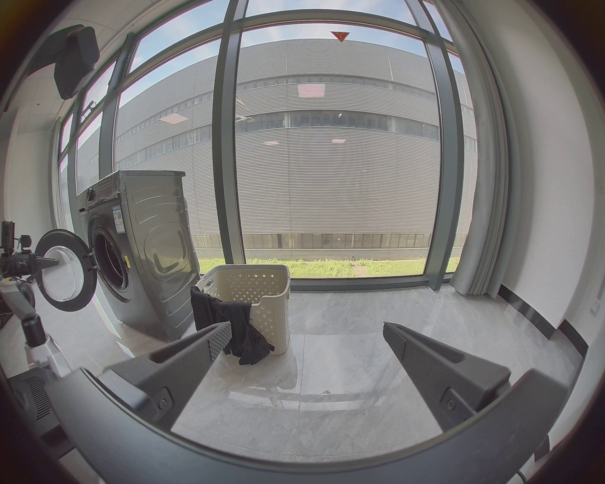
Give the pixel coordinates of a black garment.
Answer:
(233, 322)

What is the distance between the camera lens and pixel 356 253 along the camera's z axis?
1.136 meters

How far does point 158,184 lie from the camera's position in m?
0.581

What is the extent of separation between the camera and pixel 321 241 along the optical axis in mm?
1116

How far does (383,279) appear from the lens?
45.75 inches

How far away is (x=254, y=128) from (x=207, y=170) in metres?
0.426

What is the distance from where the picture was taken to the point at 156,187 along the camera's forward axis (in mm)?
568

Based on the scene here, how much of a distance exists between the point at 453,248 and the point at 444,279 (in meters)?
0.275

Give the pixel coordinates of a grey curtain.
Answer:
(484, 209)

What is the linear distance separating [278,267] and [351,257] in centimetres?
60.4

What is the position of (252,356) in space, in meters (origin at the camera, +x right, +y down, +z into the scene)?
(-0.198, 0.454, 0.550)

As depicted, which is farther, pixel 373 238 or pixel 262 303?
pixel 373 238

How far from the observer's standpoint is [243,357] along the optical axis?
571 mm

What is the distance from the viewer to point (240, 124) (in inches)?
34.15

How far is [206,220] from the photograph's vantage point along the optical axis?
1079mm

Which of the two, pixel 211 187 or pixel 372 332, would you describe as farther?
pixel 211 187

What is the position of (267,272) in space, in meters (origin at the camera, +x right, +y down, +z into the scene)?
(-0.170, 0.149, 0.777)

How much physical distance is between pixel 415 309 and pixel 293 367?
820 mm

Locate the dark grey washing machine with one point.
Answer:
(152, 246)

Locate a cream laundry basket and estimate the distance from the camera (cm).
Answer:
(265,284), 79.4 cm

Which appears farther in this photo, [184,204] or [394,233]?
[394,233]
